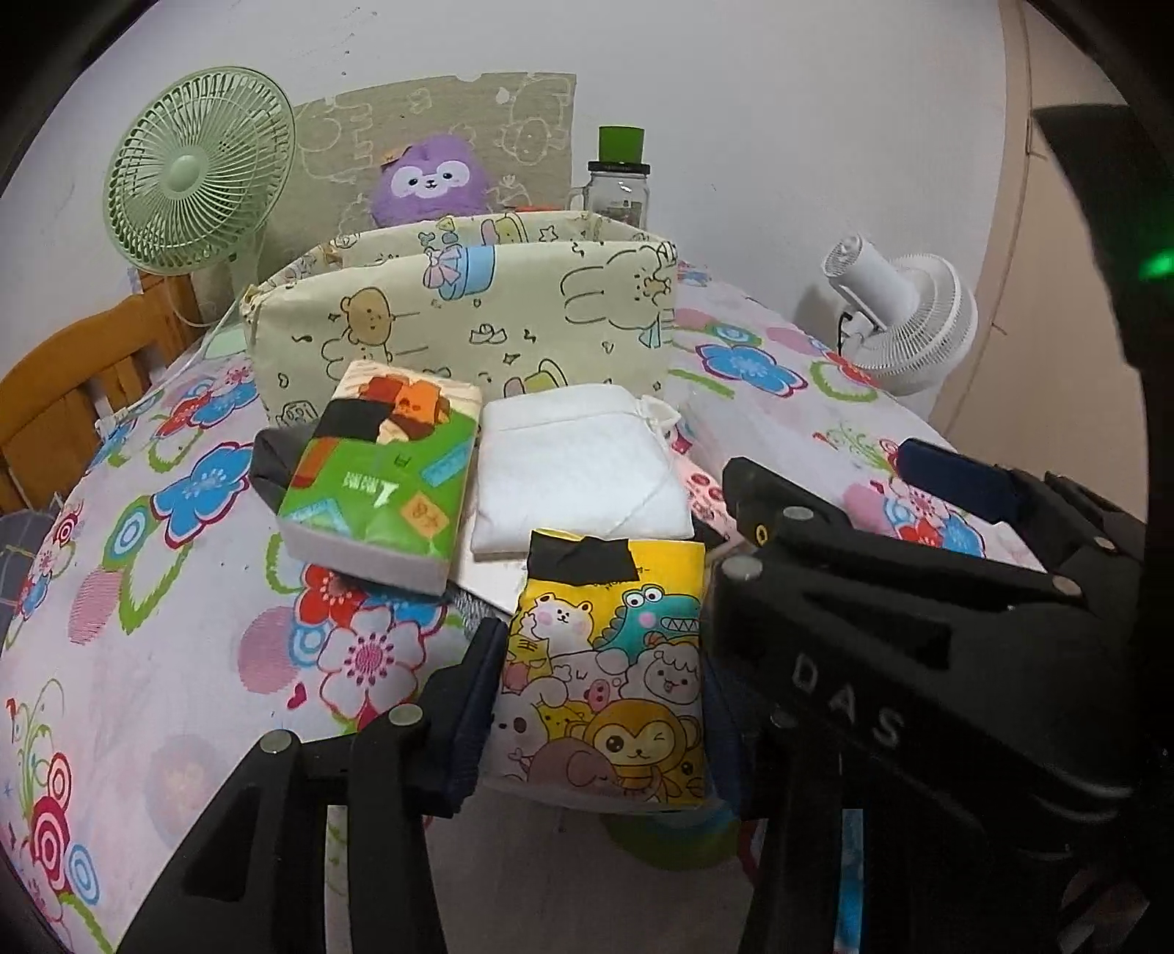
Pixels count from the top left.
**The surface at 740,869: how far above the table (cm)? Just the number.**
0.0

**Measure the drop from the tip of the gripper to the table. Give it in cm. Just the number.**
1.6

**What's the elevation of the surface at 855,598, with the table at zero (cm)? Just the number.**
8.3

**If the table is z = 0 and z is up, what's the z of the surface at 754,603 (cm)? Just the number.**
7.9

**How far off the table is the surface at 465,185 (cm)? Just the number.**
11.6

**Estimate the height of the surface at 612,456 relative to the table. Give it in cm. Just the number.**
4.0

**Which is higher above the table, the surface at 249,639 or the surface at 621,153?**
surface at 621,153

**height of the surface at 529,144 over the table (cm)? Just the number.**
16.9

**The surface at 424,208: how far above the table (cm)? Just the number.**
9.6

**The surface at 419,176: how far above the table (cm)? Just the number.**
13.5

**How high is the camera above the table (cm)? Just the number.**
13.2

